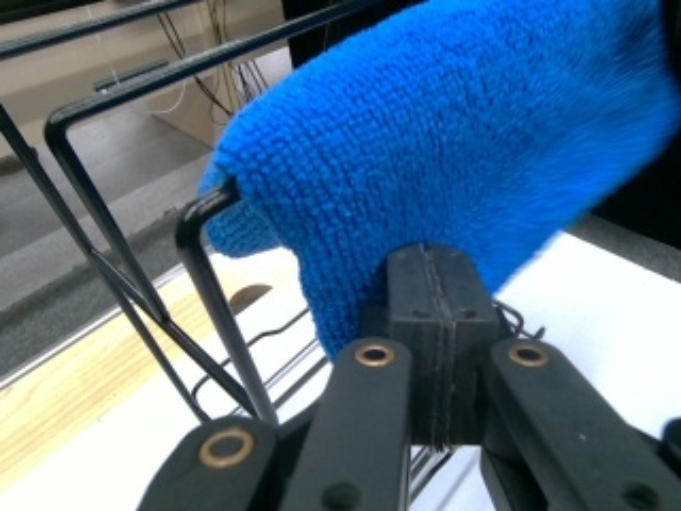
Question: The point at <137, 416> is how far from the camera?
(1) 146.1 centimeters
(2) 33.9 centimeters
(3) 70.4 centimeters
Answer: 2

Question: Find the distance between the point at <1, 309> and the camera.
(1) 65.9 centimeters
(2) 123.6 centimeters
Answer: 2

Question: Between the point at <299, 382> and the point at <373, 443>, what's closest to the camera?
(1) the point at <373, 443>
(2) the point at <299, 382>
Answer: 1

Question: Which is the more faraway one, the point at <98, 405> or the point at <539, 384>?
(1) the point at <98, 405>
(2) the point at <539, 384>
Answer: 1

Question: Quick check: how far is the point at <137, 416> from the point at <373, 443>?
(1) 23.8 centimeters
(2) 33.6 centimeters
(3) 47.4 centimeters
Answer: 2

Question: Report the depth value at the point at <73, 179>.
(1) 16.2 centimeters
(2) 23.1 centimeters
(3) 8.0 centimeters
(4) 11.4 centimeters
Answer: 4

